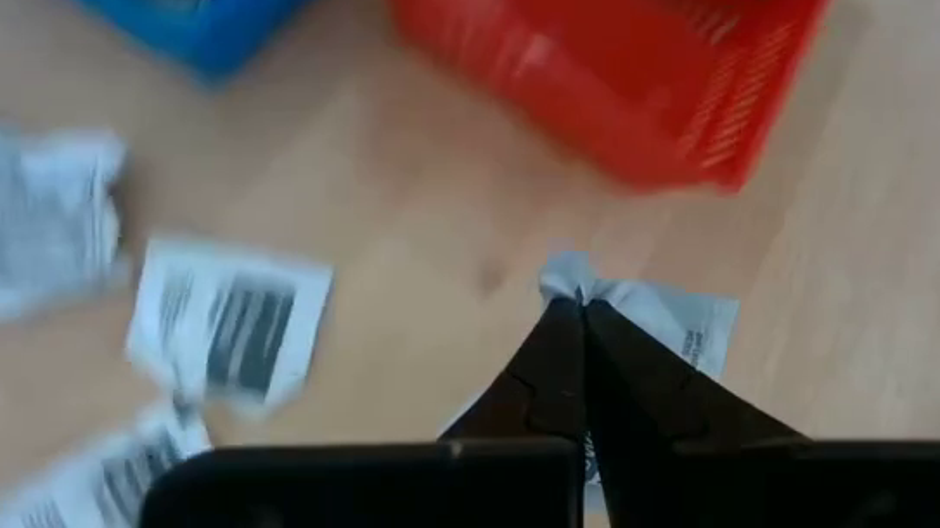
**Width of the white packet located at 229,305 please. In inches, please. No need to be exact. Say it as you would aloud.**
Two inches.

**What depth would a depth sensor at the camera report for the white packet located at 229,305? In inches, please. No need to be exact. Say it as you would aloud.**
Seven inches.

